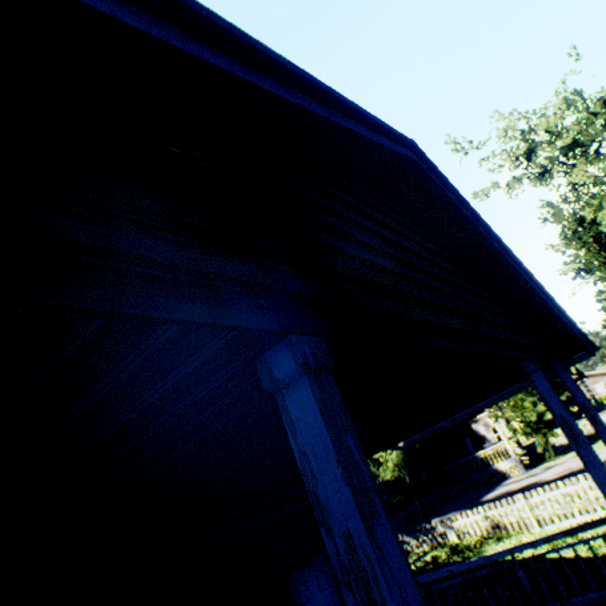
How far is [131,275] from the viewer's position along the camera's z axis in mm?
1390

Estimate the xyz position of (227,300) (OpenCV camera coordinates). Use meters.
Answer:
(-0.29, -0.02, 1.67)

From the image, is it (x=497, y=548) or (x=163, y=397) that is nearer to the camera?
(x=163, y=397)

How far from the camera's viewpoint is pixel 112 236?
1422 millimetres

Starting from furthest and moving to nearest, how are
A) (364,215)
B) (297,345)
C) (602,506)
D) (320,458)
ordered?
1. (602,506)
2. (364,215)
3. (297,345)
4. (320,458)

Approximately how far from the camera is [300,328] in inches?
76.4

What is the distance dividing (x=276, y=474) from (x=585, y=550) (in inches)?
380

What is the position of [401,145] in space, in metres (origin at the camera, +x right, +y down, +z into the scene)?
(0.97, -1.56, 4.07)

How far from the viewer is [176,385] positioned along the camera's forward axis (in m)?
1.85

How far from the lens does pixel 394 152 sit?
3.69m

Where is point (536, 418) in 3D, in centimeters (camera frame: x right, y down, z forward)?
(796, 392, 1450)

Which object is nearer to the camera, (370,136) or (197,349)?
(197,349)

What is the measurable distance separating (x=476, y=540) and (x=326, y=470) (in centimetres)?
1537

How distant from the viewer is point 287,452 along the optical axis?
4.60 metres

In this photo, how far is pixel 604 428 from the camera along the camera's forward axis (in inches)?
281

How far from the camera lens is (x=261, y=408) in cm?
269

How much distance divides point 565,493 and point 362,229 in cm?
1362

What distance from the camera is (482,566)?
11817 millimetres

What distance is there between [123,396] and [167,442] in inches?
36.7

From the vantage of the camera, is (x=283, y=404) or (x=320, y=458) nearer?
(x=320, y=458)

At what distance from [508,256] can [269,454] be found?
13.5ft

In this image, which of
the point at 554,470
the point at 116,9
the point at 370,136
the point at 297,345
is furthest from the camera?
the point at 554,470

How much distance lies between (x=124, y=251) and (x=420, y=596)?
1.57 meters
